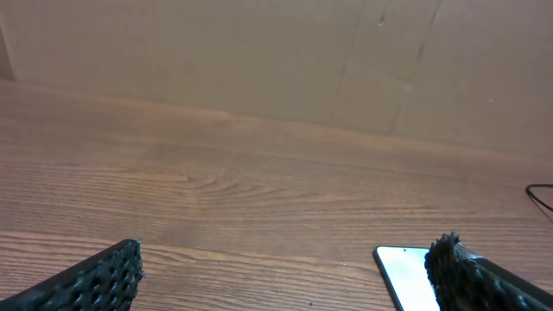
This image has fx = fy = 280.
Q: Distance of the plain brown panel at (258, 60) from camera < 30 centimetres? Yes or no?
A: no
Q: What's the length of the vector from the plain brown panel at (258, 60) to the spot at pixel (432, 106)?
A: It comes to 39.5 centimetres.
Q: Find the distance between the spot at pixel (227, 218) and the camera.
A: 33.8 centimetres.
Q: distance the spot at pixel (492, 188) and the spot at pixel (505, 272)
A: Looks like 55.0 centimetres.
